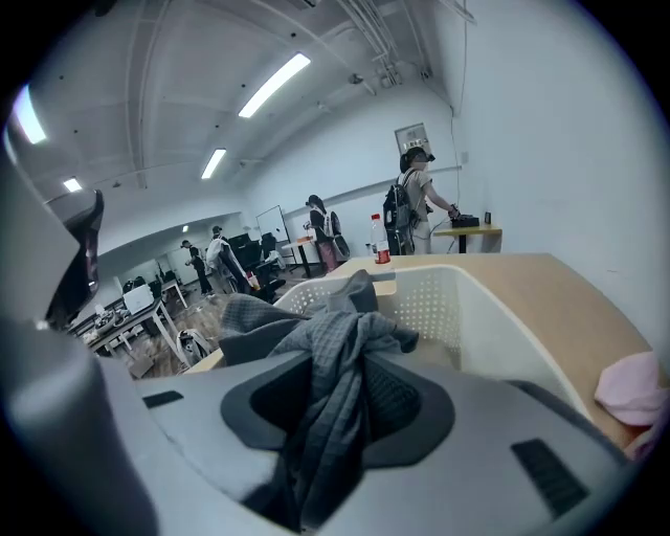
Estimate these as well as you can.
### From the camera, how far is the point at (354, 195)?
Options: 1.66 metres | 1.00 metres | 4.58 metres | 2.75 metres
2.75 metres

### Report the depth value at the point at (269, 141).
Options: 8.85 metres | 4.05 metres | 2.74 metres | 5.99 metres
2.74 metres

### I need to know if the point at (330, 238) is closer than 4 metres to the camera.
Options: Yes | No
Yes

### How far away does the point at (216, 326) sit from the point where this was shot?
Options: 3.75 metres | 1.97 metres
1.97 metres

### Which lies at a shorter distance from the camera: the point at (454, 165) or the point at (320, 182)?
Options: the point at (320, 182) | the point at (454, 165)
the point at (454, 165)

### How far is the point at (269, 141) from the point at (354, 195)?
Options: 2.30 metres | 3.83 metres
2.30 metres

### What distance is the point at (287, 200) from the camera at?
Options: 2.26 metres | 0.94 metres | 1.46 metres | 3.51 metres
3.51 metres

